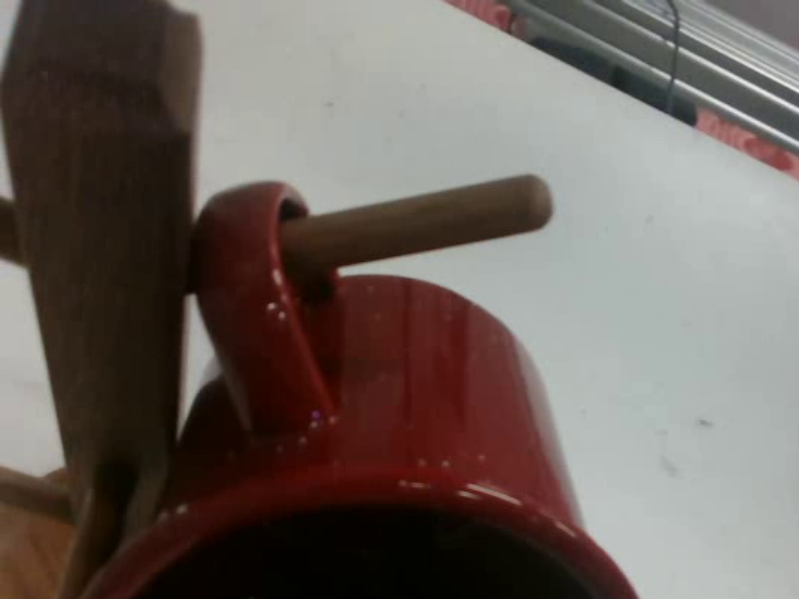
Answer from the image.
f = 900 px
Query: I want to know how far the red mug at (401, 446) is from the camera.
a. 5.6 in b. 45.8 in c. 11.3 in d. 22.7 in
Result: a. 5.6 in
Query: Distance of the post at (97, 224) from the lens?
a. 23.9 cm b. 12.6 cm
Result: b. 12.6 cm
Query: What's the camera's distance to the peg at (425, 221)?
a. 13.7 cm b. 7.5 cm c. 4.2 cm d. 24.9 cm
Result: a. 13.7 cm
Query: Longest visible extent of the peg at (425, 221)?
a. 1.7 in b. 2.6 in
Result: a. 1.7 in
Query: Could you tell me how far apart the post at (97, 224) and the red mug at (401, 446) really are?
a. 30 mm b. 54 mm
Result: b. 54 mm
